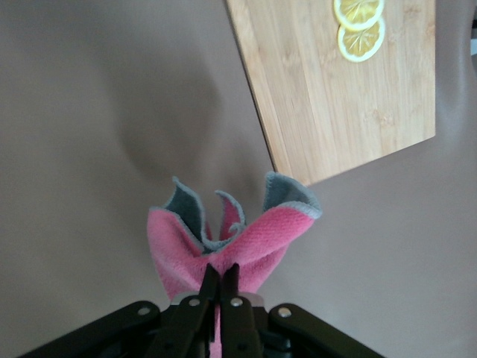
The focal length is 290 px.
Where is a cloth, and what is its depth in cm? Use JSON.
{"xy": [223, 242], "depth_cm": 16.0}
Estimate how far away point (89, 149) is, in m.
0.343
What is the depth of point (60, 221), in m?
0.371
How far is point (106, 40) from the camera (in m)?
0.302
